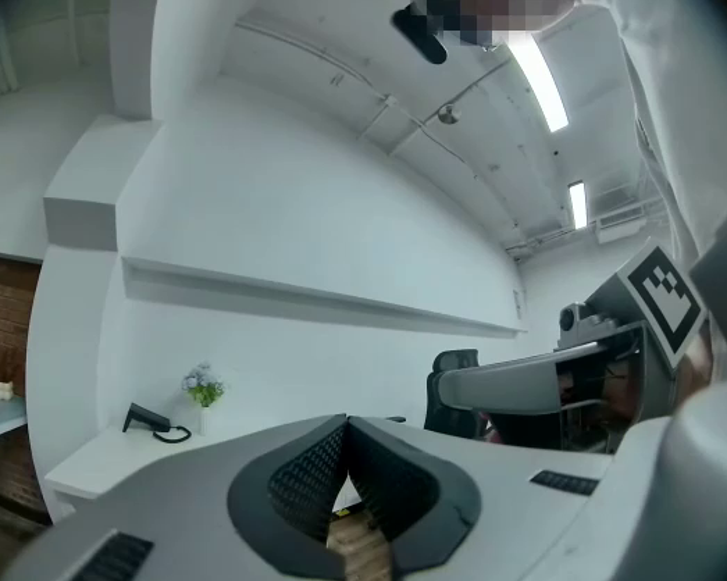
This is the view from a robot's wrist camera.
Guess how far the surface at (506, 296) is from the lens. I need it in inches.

120.6

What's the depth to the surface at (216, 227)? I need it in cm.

81.6

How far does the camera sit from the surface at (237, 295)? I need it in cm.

94.7

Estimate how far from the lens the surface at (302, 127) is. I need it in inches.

51.2

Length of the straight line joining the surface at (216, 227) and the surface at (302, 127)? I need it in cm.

105.6

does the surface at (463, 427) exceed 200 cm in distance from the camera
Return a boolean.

false

